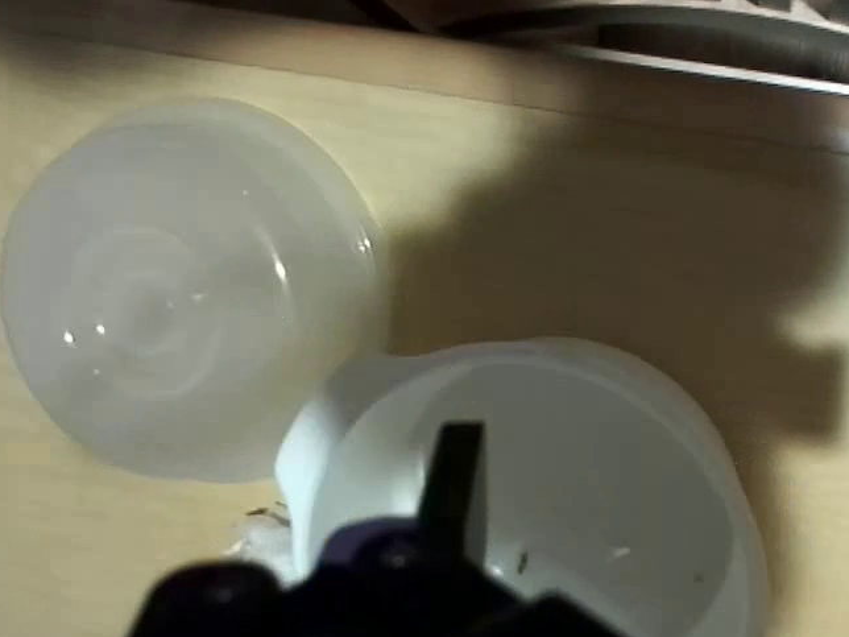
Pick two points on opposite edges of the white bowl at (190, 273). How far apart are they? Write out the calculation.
Actual size ~ 18.7 cm
Opposite edges: (63, 427), (313, 143)
Size in the image = sqrt((313 - 63)**2 + (427 - 143)**2) = 378 px
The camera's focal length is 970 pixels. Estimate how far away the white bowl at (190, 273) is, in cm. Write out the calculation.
Depth = focal length * actual size / size in the image = 970 * 18.7 / 378 = 48.0 cm
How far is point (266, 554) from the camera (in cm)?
52.8
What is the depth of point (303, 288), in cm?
45.9
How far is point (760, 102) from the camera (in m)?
0.43
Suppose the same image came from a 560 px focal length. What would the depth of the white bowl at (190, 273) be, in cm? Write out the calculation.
Depth = focal length * actual size / size in the image = 560 * 18.7 / 378 = 27.7 cm
